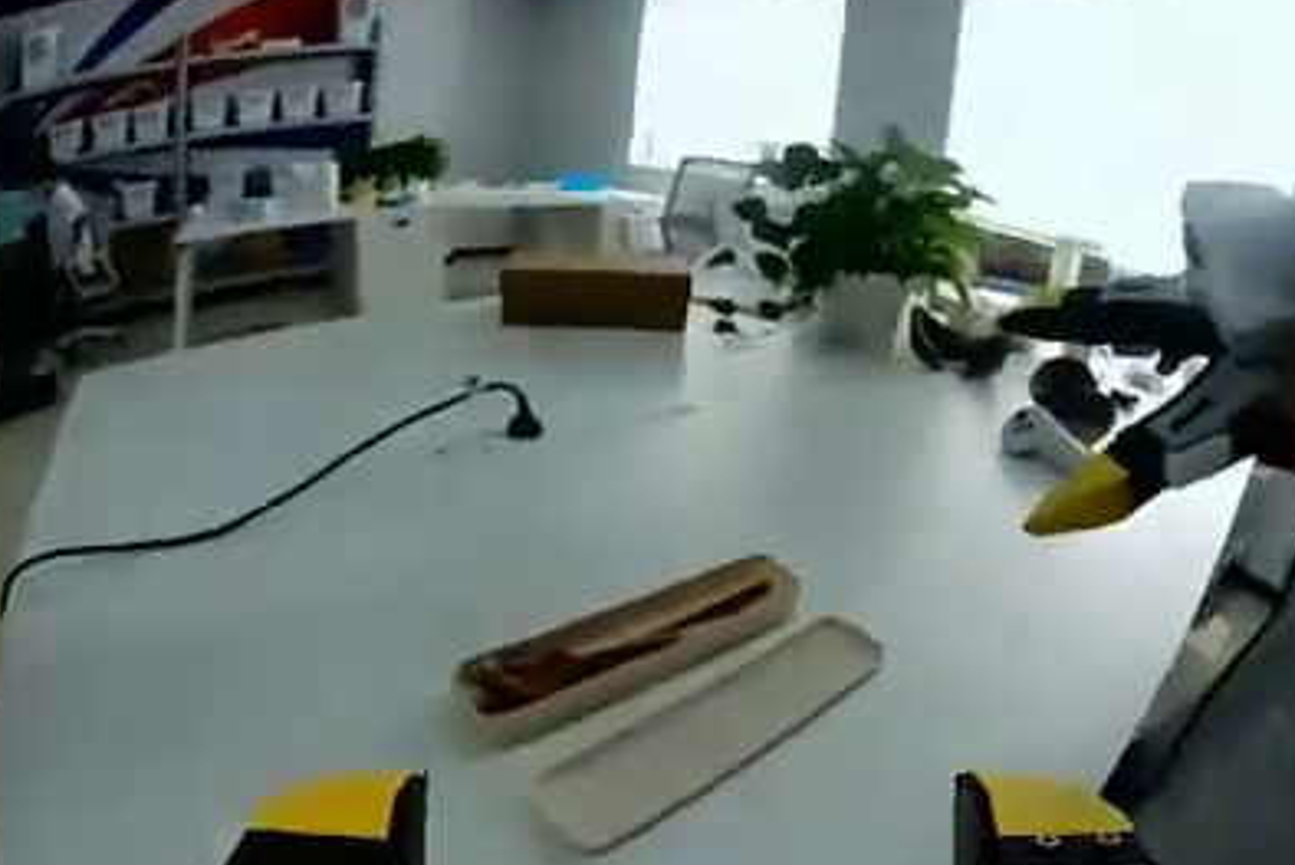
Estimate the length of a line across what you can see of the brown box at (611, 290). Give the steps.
Actual span ~ 29.3 cm
Edge pixels: (500, 288), (688, 293)
Apparent span = sqrt((688 - 500)**2 + (293 - 288)**2) = 188 px
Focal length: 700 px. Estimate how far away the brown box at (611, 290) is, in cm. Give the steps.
Depth = focal length * actual span / apparent span = 700 * 29.3 / 188 = 109.1 cm
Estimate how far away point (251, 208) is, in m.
2.57
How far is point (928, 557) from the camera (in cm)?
55.7
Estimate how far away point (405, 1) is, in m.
4.26
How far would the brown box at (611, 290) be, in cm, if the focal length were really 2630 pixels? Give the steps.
Depth = focal length * actual span / apparent span = 2630 * 29.3 / 188 = 409.9 cm
